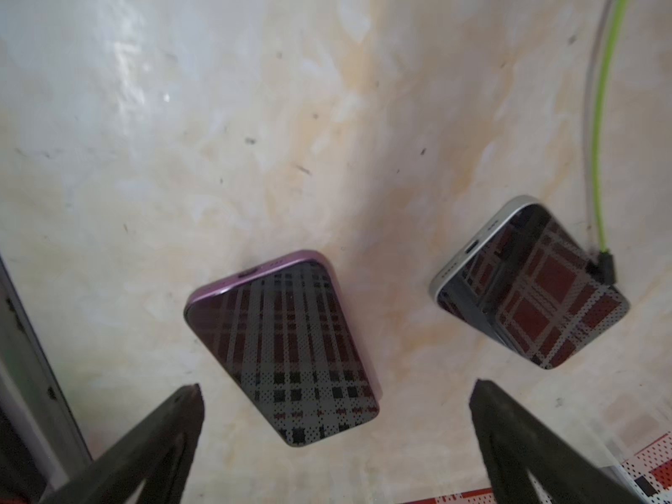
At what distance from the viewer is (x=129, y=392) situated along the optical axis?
165mm

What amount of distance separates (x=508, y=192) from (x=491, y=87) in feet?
0.168

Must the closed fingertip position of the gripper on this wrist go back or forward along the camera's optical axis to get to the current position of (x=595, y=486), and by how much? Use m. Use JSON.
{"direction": "back", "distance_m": 0.038}

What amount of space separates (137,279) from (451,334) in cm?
18.9

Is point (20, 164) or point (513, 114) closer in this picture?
point (20, 164)

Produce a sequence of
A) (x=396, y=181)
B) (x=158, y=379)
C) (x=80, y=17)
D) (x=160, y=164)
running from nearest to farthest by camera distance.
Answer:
(x=80, y=17) < (x=160, y=164) < (x=396, y=181) < (x=158, y=379)

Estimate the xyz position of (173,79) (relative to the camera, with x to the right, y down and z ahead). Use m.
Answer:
(-0.054, -0.053, 0.092)

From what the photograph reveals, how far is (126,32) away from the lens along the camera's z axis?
3.29 inches

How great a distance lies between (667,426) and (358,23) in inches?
27.18

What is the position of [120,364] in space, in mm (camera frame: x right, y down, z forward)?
(-117, 57, 152)

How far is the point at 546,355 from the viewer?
0.742ft

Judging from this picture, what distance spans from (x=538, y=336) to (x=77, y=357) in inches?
11.37

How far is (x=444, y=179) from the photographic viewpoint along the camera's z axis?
0.434ft

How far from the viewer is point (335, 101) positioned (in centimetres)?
10.5

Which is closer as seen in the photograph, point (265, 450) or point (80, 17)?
point (80, 17)

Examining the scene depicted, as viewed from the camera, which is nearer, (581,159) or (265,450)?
(581,159)

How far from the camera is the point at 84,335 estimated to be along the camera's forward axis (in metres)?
0.138

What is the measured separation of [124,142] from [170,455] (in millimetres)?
97

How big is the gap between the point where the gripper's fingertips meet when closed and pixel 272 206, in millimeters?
77

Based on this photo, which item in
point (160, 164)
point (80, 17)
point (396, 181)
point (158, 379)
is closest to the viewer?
point (80, 17)

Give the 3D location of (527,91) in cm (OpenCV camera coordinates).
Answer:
(8.0, -6.3, 11.8)

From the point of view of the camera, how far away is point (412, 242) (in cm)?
14.8

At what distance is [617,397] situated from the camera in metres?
0.327

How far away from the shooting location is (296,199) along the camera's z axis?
0.122 m

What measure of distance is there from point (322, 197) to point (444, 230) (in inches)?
2.68

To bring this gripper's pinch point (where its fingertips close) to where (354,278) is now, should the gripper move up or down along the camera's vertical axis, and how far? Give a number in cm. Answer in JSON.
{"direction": "up", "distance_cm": 3.6}

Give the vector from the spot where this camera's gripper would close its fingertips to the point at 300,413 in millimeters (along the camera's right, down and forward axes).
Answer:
(-25, 56, 102)
